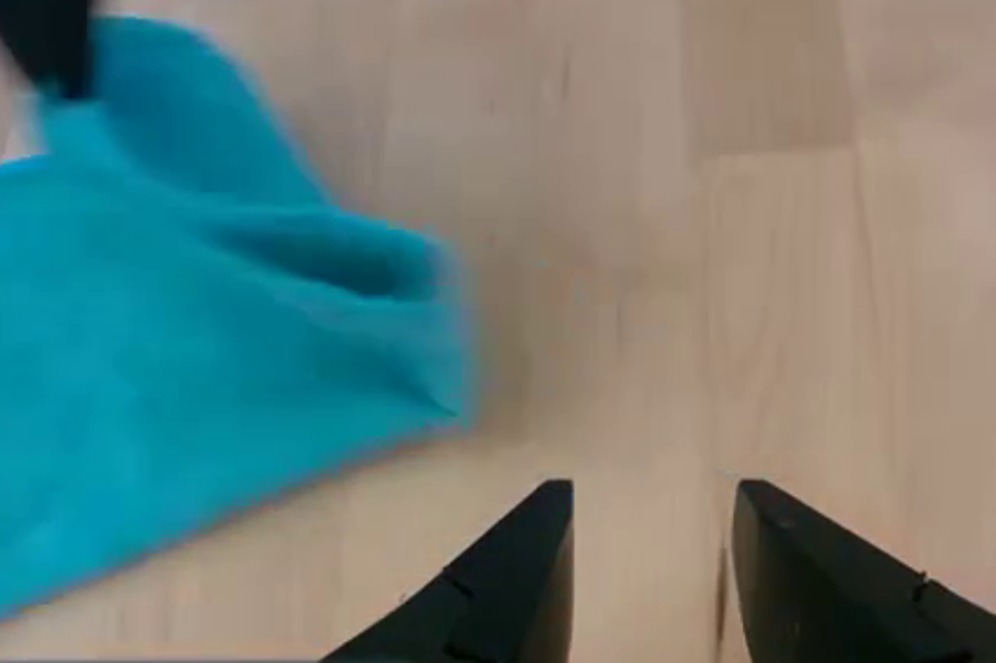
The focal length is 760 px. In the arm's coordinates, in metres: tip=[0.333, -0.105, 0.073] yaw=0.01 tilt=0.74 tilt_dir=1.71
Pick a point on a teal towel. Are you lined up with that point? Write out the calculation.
Teal towel: at (134, 338)
Going straight down, the gripper lands at: (665, 594)
Gap right in the picture ≈ -0.148 m
Gap up in the picture ≈ 0.074 m
Picture right, in the arm's axes = (cos(yaw), sin(yaw)) = (cos(0.01), sin(0.01)) = (1.000, 0.010)
Picture up, in the arm's axes = (-sin(yaw), cos(yaw)) = (-0.010, 1.000)
Move = gap right · picture right + gap up · picture up = -0.148 · (1.000, 0.010) + 0.074 · (-0.010, 1.000) = (-0.149, 0.073) m
New position = tip + move = (0.333, -0.105) + (-0.149, 0.073) = (0.184, -0.032) m
Distance to move = √((-0.149)² + 0.073²) = 0.166 m
Lined up (within 0.02 m)? 0.166 ≥ 0.02, so no
